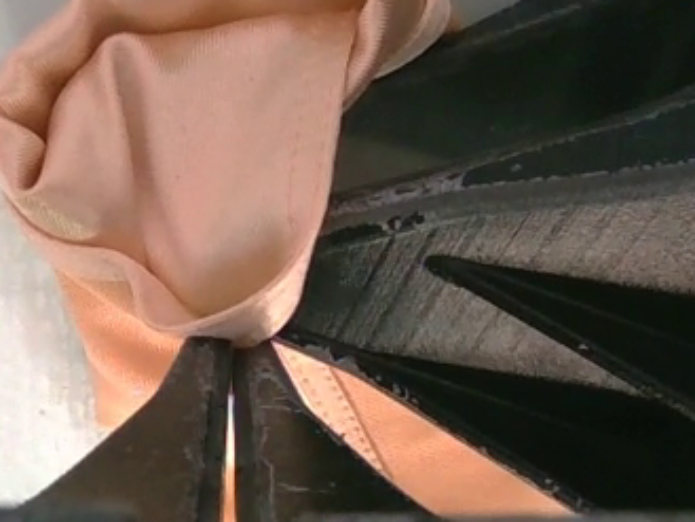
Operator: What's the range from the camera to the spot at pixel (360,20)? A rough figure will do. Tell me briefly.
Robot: 0.15 m, roughly.
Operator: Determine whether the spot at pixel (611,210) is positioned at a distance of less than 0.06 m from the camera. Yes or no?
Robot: no
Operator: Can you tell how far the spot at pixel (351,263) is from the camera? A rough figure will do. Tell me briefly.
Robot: Roughly 0.13 m from the viewpoint.
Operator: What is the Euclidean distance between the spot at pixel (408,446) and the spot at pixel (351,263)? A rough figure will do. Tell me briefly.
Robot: Approximately 0.09 m.
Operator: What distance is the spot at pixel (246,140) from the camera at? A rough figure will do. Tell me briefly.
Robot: That's 0.14 m.
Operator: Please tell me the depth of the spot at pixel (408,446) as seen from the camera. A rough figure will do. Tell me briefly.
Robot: The depth is 0.21 m.
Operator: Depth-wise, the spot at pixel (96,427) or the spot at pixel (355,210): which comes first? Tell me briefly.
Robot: The spot at pixel (355,210), I think.
